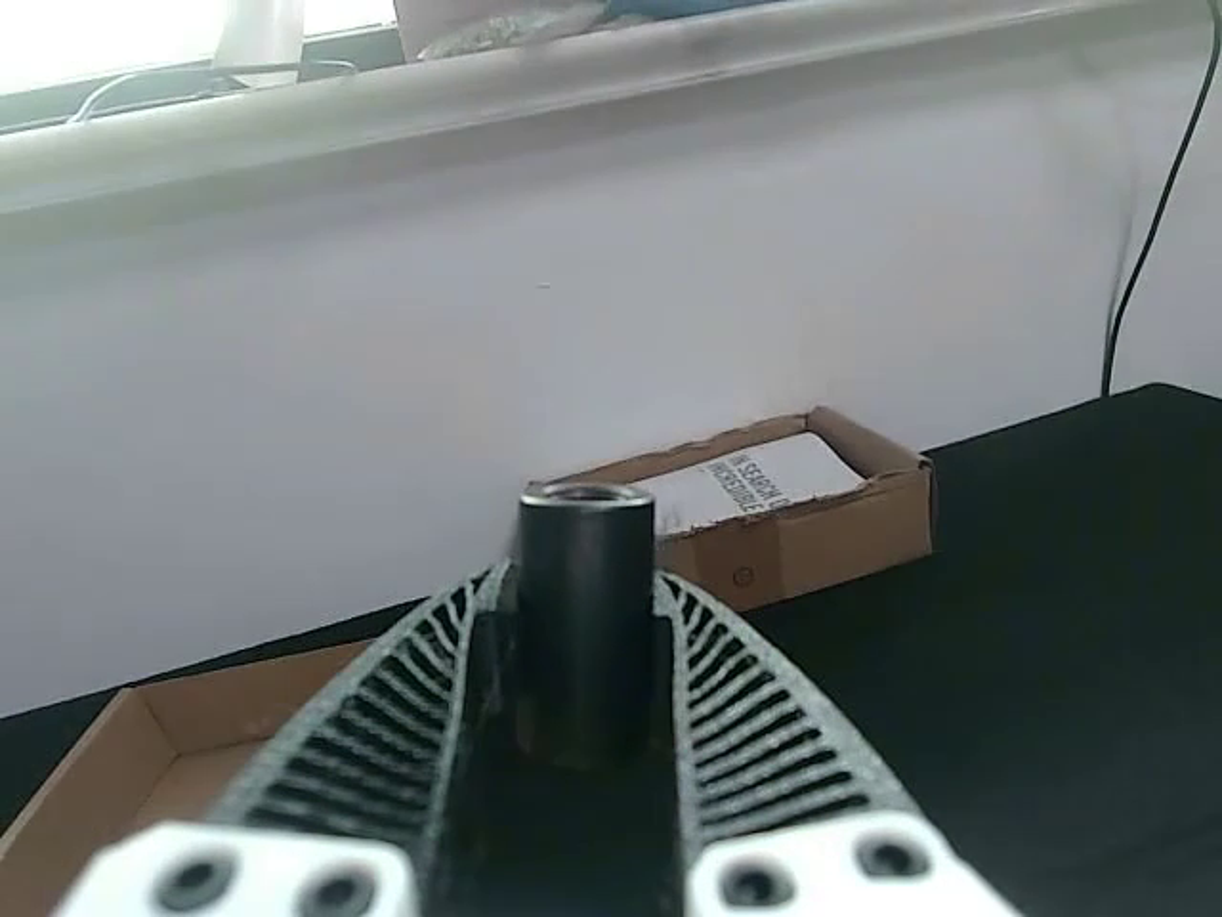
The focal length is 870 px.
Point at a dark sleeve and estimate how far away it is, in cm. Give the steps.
Location: (583, 619)
Edges: (584, 484), (584, 768)
Apparent span = 768 − 484 = 284 px
Actual span ≈ 4.1 cm
Depth = focal length × actual span / apparent span = 870 × 4.1 / 284 = 12.6 cm
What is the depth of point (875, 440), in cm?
46.8
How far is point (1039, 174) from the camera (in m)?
0.521
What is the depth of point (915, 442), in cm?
56.1
